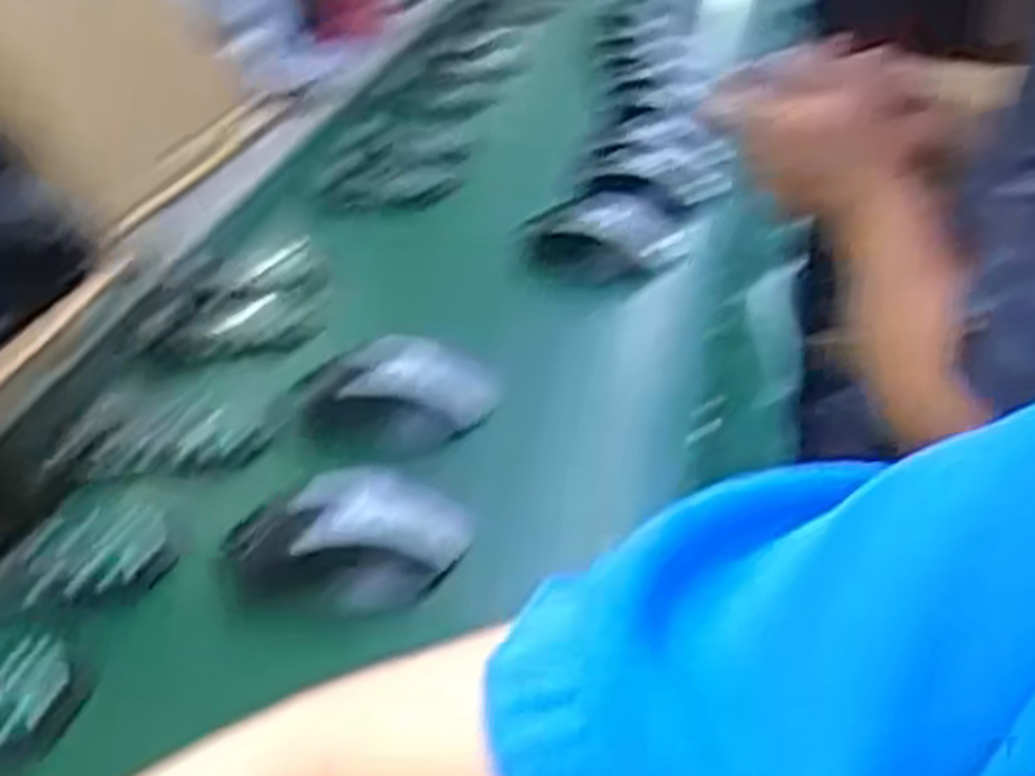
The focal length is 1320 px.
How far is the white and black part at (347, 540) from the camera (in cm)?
66.1
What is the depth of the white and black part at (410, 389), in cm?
78.5
